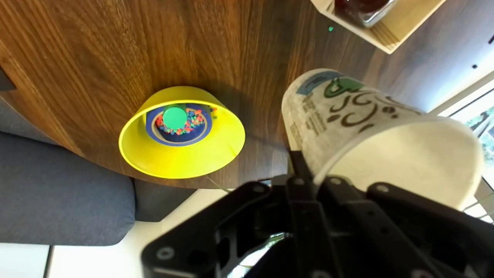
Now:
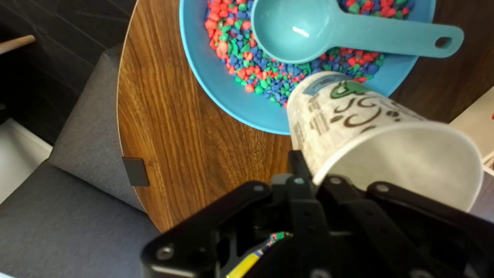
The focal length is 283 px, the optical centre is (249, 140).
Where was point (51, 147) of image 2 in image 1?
out of view
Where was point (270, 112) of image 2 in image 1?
out of view
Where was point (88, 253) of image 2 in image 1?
[5, 197]
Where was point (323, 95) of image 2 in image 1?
moved
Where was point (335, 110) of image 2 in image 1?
moved
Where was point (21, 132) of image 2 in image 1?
out of view
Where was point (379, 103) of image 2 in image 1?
moved
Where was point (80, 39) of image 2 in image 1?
out of view
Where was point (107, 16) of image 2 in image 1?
out of view
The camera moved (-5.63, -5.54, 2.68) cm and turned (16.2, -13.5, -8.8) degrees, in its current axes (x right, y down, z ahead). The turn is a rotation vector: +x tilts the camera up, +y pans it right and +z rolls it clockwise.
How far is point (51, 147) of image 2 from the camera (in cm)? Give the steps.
Same point in image 1: out of view, so can't triangulate
Depth by eye ~ 178.1 cm
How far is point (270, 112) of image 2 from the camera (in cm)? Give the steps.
Same point in image 1: out of view, so can't triangulate
Depth by eye ~ 26.1 cm
